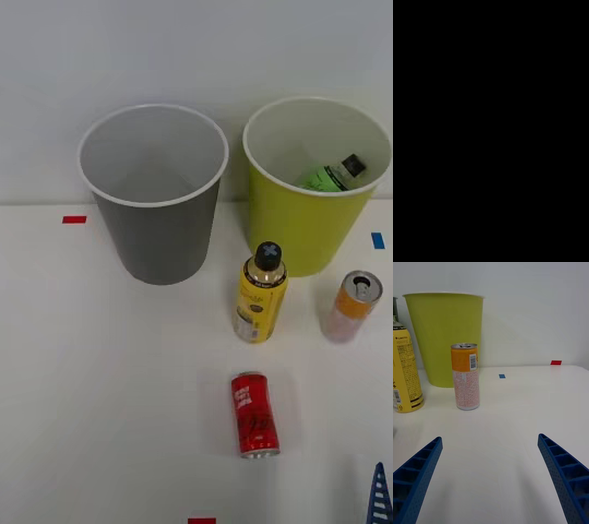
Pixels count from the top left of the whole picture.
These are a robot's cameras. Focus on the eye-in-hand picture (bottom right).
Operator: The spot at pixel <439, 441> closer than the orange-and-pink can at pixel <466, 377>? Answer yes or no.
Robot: Yes
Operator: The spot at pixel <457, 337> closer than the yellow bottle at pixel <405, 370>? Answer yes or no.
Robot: No
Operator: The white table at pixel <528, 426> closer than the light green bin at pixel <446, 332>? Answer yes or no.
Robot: Yes
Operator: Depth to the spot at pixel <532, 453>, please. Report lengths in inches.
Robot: 9.5
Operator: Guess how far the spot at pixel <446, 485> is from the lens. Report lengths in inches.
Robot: 7.7
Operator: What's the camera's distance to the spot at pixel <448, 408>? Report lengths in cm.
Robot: 35.2
